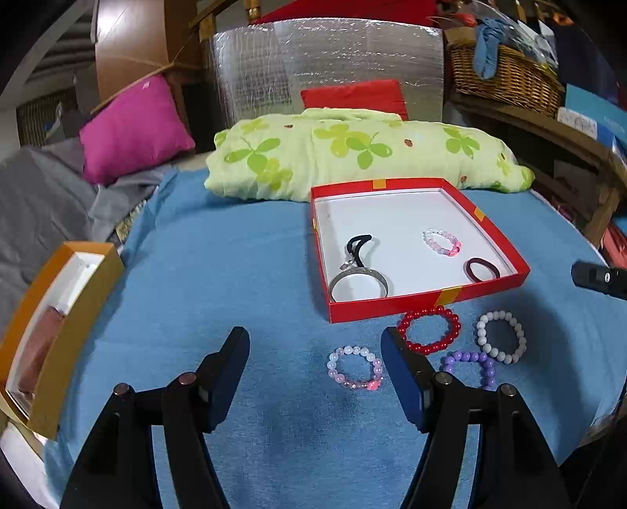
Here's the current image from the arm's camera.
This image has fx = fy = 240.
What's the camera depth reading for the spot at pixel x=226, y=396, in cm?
7.8 centimeters.
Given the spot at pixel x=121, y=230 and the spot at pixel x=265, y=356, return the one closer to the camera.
The spot at pixel x=265, y=356.
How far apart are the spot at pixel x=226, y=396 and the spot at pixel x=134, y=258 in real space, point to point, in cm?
43.1 centimeters.
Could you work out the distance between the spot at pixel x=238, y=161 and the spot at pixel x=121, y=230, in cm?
32.3 centimeters.
